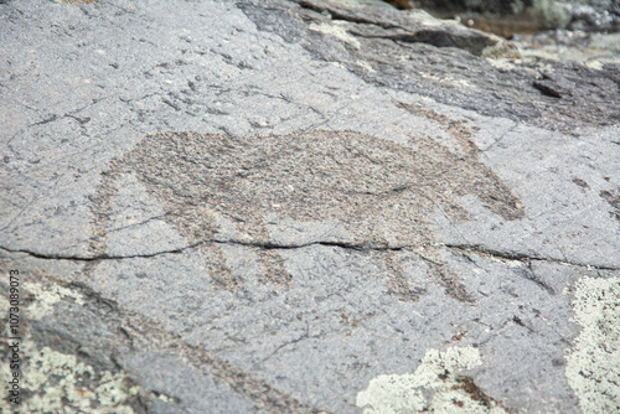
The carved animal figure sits 58.2 cm from the camera.
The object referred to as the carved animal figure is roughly 29.0 cm long.
